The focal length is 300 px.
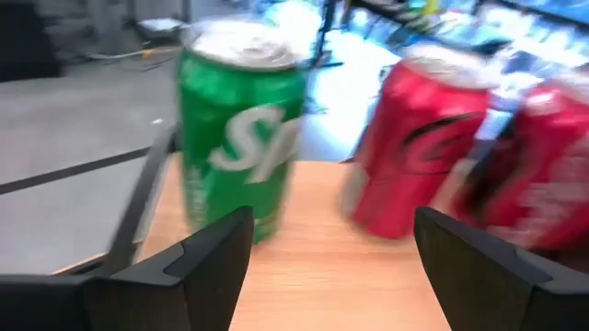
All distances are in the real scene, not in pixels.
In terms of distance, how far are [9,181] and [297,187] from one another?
5.768ft

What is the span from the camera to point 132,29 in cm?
259.1

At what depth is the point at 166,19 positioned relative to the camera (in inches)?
106.94

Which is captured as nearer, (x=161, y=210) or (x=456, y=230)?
(x=456, y=230)

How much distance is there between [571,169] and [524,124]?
34 millimetres

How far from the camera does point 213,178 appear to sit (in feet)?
0.477

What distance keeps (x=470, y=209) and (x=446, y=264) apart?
0.529 feet

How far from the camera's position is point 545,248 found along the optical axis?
0.657 feet

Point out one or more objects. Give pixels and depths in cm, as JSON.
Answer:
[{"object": "green can", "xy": [241, 138], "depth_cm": 12.8}]

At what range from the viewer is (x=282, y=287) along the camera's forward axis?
178 millimetres

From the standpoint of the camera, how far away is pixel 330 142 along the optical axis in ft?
6.477

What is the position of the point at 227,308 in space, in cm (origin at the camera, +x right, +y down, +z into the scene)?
(-2.0, 4.0, 8.5)

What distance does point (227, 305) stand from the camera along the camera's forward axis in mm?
84

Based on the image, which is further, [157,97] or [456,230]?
[157,97]

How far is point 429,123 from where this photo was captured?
148mm

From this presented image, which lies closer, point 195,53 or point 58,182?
point 195,53

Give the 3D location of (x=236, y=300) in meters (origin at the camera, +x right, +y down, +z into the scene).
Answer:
(-0.019, 0.040, 0.091)

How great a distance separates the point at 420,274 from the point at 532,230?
8.0 cm
